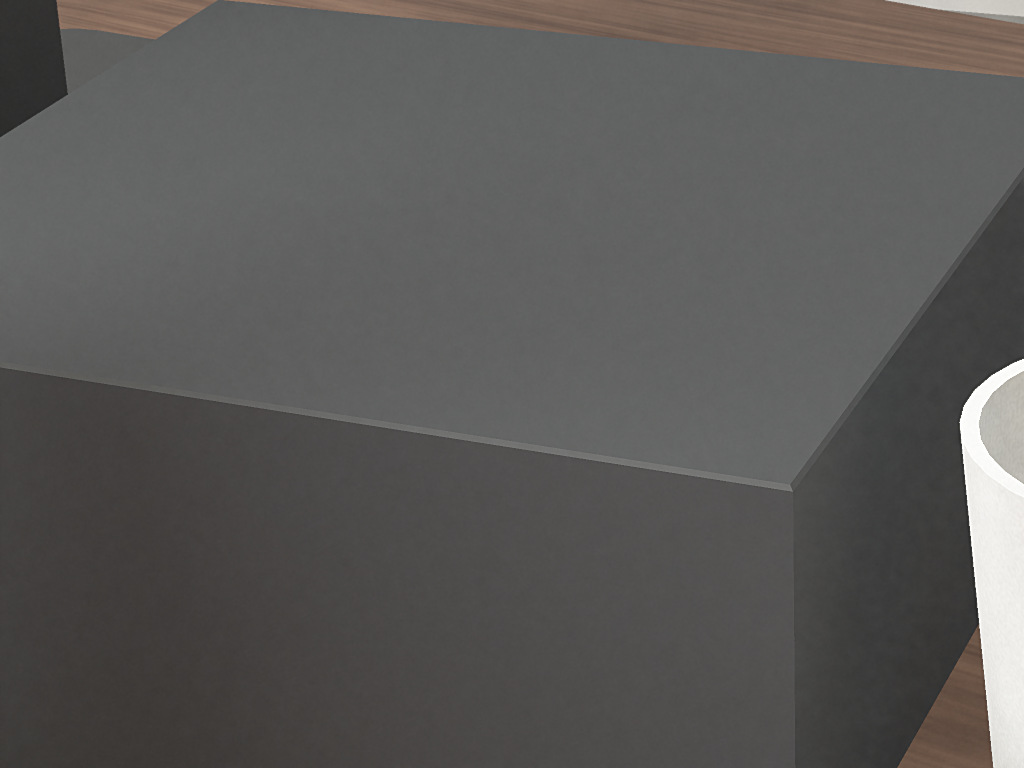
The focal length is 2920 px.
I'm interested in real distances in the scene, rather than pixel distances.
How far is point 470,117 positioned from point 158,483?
0.144 meters

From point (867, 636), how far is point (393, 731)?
89 mm

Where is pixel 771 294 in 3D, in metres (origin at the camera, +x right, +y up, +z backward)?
(0.049, 0.017, -0.549)

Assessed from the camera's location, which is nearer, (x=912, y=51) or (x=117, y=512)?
(x=117, y=512)

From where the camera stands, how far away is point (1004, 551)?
1.507 ft

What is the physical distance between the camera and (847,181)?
0.598m

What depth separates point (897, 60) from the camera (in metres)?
0.936

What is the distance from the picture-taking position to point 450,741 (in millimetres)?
532

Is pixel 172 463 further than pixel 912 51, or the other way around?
pixel 912 51

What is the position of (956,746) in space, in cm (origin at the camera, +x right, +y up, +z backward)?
(8.8, -7.1, -57.6)

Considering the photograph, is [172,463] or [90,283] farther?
[90,283]

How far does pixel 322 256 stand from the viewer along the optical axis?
57.6 centimetres

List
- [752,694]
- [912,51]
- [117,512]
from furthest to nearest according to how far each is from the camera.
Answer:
1. [912,51]
2. [117,512]
3. [752,694]

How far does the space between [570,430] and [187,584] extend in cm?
8.6

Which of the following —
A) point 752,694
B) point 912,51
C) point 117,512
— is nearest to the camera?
point 752,694

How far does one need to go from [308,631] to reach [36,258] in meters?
0.103

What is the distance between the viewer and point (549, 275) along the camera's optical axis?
1.845 ft

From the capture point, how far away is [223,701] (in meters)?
0.551

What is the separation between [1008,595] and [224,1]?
32.9cm

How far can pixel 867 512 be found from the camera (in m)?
0.523

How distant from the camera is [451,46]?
0.686 meters

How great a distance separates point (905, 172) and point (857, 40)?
1.188 ft

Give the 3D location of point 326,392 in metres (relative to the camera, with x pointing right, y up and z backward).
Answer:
(-0.033, -0.002, -0.520)
